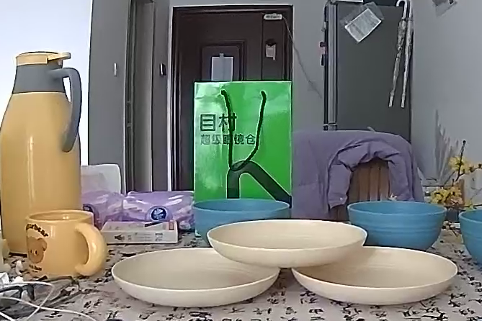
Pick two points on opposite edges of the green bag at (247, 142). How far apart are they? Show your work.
Actual span ≈ 16.5 cm
Edges: (194, 142), (291, 142)
Span in pixels = 291 − 194 = 97 px
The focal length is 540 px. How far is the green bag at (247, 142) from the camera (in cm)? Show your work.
Distance = focal length × actual span / span in pixels = 540 × 16.5 / 97 = 91.9 cm
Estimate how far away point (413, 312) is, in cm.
53.6
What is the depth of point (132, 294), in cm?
53.1
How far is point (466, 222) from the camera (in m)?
0.676
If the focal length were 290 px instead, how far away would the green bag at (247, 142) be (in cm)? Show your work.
Distance = focal length × actual span / span in pixels = 290 × 16.5 / 97 = 49.3 cm
